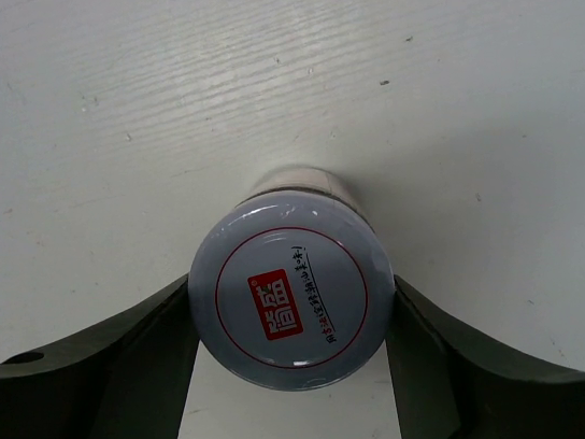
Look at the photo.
Input: between the spot at (x=405, y=377) and the spot at (x=50, y=169) which is further from camera
Use a full sentence.
Output: From the camera's viewpoint, the farther of the spot at (x=405, y=377) and the spot at (x=50, y=169) is the spot at (x=50, y=169).
Input: What's the spatial distance between the spot at (x=412, y=195) and the spot at (x=300, y=102)? Use a full sentence.
Output: The estimated distance from the spot at (x=300, y=102) to the spot at (x=412, y=195) is 7 cm.
Input: Camera distance of the spot at (x=540, y=117)? Use a full sentence.
Output: The spot at (x=540, y=117) has a depth from the camera of 20 cm.
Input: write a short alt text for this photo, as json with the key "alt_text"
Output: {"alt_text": "a round container with a pale grey lid and a red label, seen from above between two black gripper fingers"}
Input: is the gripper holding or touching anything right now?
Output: it seems to have its two fingers around a round, lidded container, though it's hard to tell if they're actually gripping it.
Input: Judging by depth only, is the white-lidded jar seen at (x=290, y=303) nearer to the viewer than the spot at (x=300, y=102)? Return a boolean.
Output: true
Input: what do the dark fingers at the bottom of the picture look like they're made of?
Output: they look like matte black plastic or rubber.
